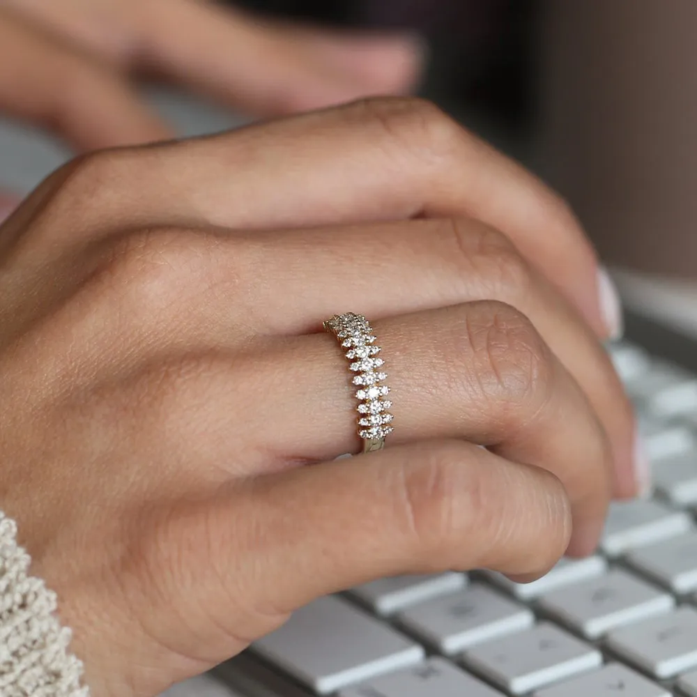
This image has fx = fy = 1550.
Please tell me the depth of the diamond ring as seen from the camera. [mm] Digits only. 203
How far away does the white keyboard key at pixel 465,619 sit from the point where this was shot? [mm] Digits only. 212
How far off is the surface at 417,479 from whoever took this picture? [mm] Digits only. 194
How far off is the surface at 617,573 from whoever took this picture? [mm] Digits only. 222
What's the range from the camera to the surface at 263,369? [mm] Digits only. 203
What's the range from the camera to the surface at 91,509? [mm] Digits only. 196
Give an estimate of the distance between the diamond ring at pixel 364,378 and the white keyboard key at pixel 465,619. [mm] Digits only. 37
